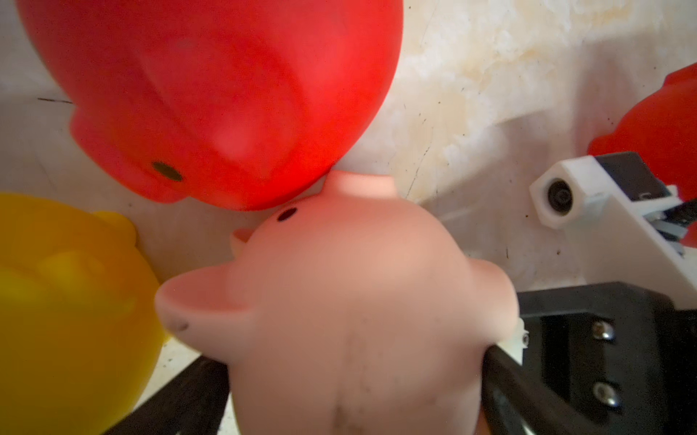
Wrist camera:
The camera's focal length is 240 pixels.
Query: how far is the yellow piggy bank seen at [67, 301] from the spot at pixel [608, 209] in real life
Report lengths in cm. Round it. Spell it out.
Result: twenty-two centimetres
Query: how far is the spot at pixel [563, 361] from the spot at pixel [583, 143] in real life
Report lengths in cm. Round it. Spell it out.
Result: eighteen centimetres
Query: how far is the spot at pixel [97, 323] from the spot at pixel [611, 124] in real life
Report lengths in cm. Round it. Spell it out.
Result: thirty-five centimetres
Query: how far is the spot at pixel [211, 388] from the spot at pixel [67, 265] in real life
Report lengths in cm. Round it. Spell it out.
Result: five centimetres
